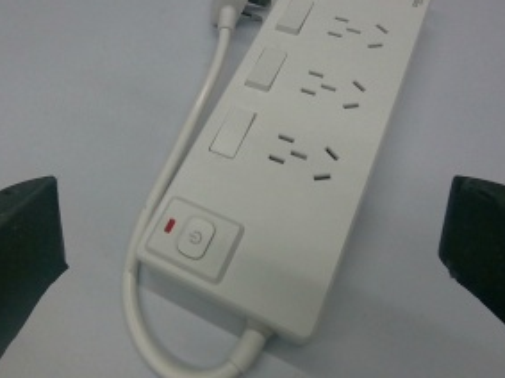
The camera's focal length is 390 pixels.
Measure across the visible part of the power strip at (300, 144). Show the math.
Actual size ≈ 8.3 cm
Edge pixels: (212, 113), (370, 169)
Size in the image = √((370 − 212)² + (169 − 113)²) = 168 px
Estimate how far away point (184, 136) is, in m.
0.214
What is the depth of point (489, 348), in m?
0.164
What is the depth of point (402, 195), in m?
0.199
